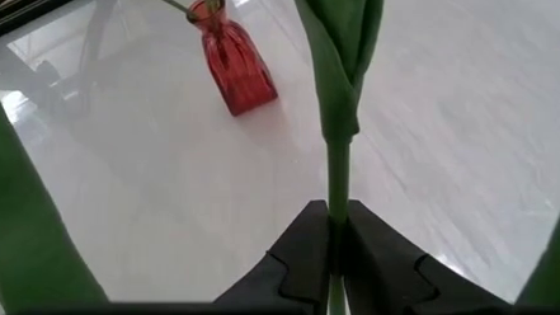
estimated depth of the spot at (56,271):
3.0 inches
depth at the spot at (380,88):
15.5 inches
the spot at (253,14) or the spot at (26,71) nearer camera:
The spot at (253,14)
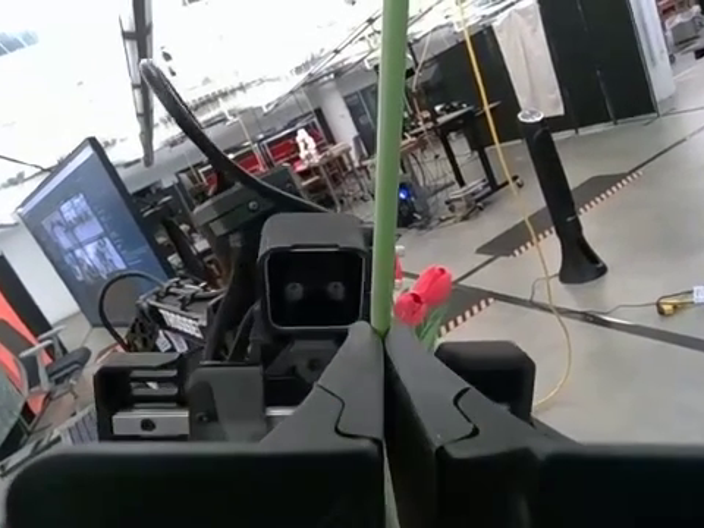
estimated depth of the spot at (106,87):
177.7 inches
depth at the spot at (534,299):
116.6 inches
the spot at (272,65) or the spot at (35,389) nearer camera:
The spot at (35,389)
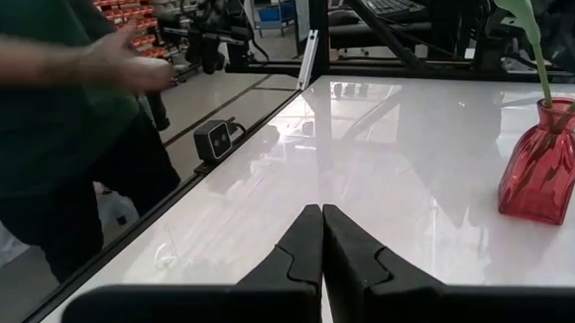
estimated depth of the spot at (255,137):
20.9 inches
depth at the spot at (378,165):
16.6 inches
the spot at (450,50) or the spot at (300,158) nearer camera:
The spot at (300,158)
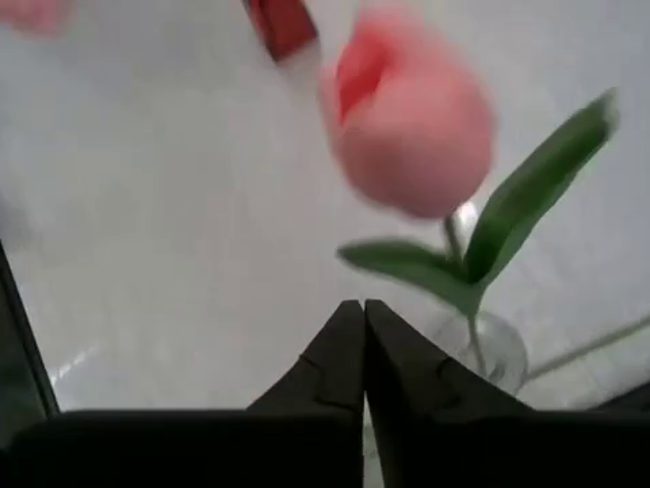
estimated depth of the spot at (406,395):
2.6 inches
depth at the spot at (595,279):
14.3 inches
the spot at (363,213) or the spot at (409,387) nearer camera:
The spot at (409,387)
